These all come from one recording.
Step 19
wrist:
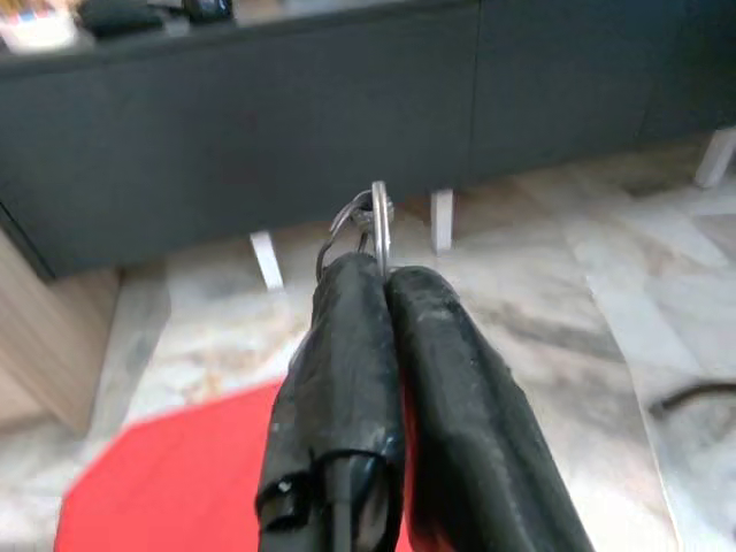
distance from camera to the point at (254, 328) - 976 millimeters
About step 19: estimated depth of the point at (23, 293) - 741 millimeters
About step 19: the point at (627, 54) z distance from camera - 817 millimeters
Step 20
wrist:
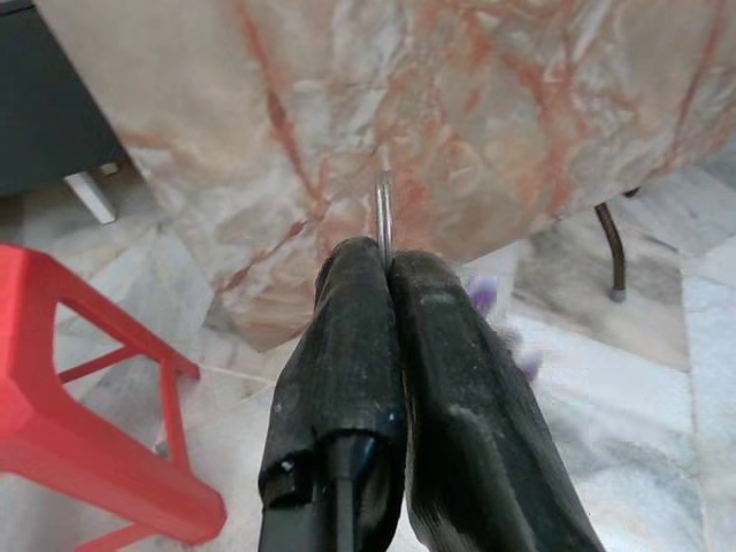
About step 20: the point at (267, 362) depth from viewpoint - 933 millimeters
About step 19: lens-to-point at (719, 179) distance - 1222 millimeters
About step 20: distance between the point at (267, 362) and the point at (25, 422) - 499 millimeters
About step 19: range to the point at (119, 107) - 666 millimeters
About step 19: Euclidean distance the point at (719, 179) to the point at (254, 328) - 1249 millimeters
